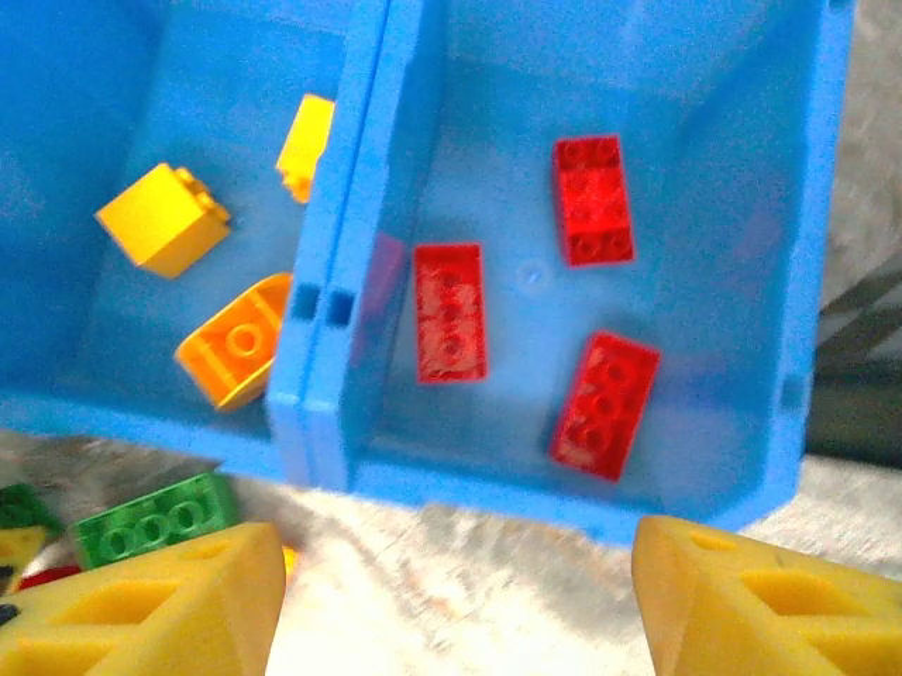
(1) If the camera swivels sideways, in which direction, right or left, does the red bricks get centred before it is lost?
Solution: right
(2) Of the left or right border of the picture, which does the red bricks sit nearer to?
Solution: right
